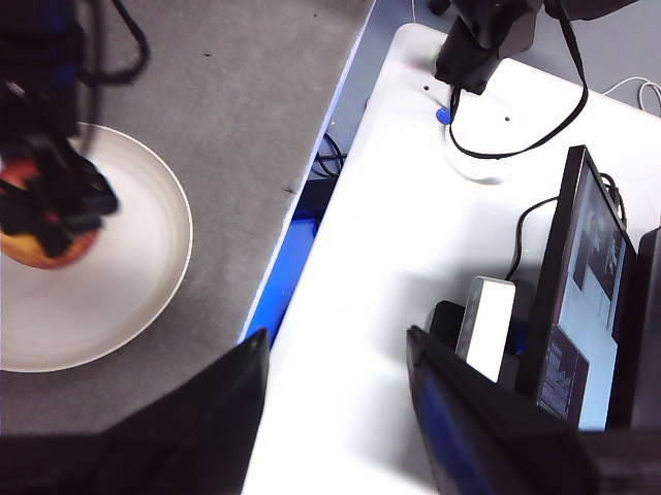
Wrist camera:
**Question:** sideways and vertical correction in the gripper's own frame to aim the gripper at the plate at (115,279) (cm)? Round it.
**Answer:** left 18 cm, down 8 cm

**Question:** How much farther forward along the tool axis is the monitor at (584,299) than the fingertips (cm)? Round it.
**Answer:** 19 cm

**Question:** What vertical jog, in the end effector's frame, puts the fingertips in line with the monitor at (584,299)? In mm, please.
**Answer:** down 80 mm

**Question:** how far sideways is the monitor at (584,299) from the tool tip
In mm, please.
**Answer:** right 175 mm

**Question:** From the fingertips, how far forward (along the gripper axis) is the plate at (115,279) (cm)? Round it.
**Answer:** 22 cm

